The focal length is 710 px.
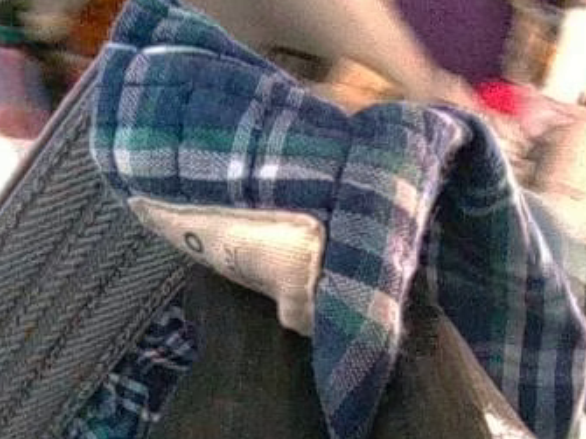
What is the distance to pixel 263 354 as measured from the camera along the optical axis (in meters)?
0.065

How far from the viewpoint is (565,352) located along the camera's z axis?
4.27 inches

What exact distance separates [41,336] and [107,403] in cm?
1.6

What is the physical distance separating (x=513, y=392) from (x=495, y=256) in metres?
0.029

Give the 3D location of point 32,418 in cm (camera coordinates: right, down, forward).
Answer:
(-4.2, 3.2, 10.9)

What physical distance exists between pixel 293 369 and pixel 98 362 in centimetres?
5.4

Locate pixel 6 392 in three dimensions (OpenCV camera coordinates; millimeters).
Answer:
(-45, 27, 107)

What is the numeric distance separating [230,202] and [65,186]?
0.033 metres

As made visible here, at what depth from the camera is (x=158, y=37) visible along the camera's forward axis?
0.085 meters

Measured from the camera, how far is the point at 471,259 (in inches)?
3.83

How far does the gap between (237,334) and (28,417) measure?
59 millimetres

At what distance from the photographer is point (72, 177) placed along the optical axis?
0.310ft

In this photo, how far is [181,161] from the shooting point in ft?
0.251

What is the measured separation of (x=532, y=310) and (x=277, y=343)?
0.167ft

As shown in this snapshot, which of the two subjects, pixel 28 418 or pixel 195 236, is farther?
pixel 28 418

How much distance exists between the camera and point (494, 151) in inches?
3.35

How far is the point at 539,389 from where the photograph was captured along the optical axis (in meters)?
0.111

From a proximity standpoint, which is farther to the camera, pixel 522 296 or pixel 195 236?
pixel 522 296

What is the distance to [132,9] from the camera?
87 mm

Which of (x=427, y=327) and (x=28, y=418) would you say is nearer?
(x=427, y=327)

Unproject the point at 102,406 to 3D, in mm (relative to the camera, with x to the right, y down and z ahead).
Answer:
(-31, 30, 110)
